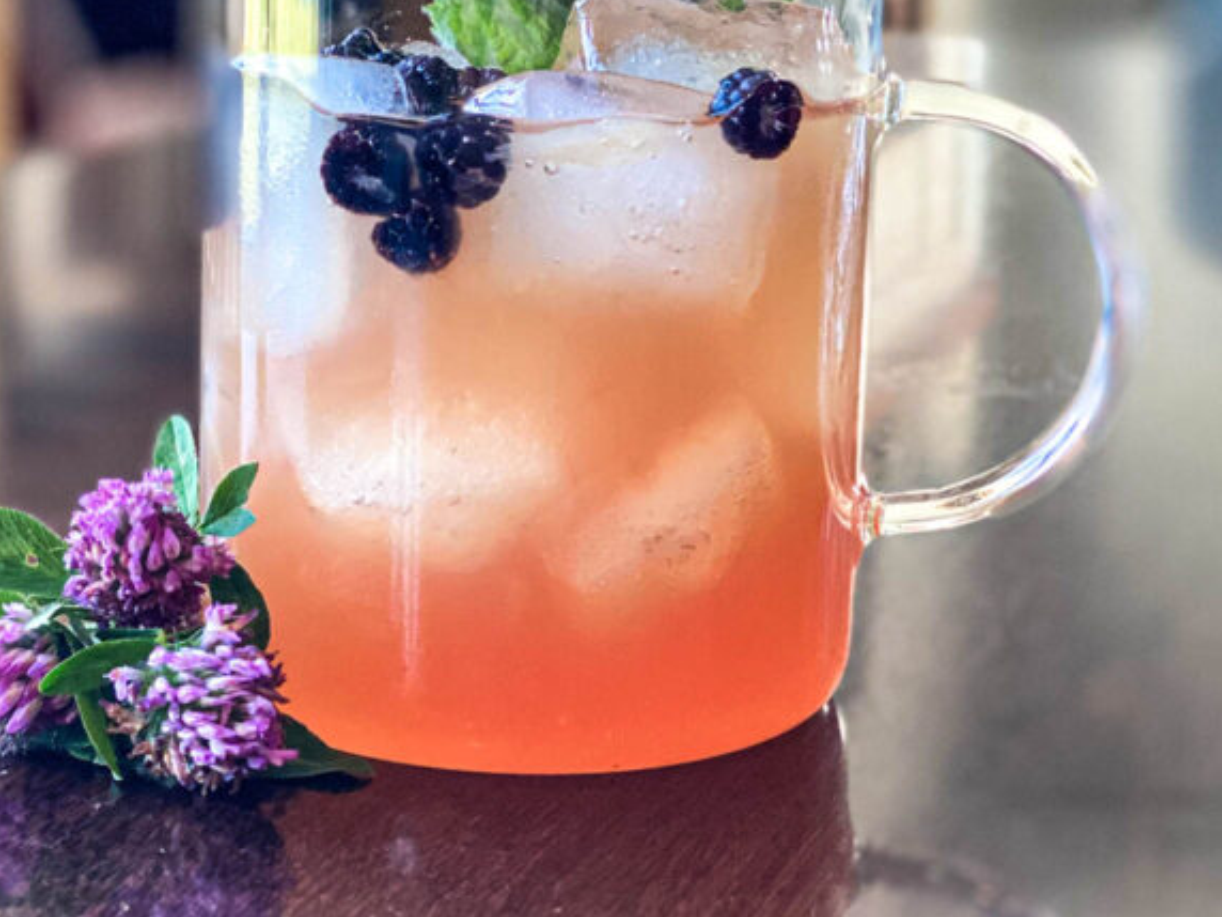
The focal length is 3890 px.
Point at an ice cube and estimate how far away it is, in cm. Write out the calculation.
Location: (629, 212)
Edge pixels: (468, 216), (776, 214)
Apparent span = √((776 − 468)² + (216 − 214)²) = 308 px
True span ≈ 3.5 cm
Distance from the camera = focal length × true span / apparent span = 3890 × 3.5 / 308 = 44.2 cm
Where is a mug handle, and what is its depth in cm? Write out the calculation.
Location: (1105, 330)
Edge pixels: (1013, 505), (1032, 116)
Apparent span = √((1032 − 1013)² + (505 − 116)²) = 389 px
True span ≈ 4.7 cm
Distance from the camera = focal length × true span / apparent span = 3890 × 4.7 / 389 = 47.0 cm
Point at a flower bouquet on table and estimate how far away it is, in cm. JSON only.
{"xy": [107, 631], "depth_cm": 45.6}
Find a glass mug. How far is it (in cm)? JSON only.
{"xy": [562, 317], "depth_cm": 44.6}
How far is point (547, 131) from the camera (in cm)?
44.2
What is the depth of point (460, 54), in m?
0.440
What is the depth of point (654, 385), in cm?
44.9
